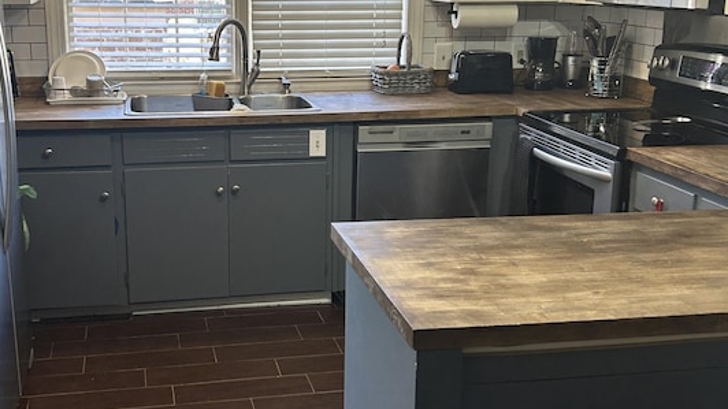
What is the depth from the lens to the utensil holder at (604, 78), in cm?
389.3
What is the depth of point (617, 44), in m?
3.887
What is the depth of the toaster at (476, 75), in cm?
400.8
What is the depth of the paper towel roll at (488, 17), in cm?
395.9
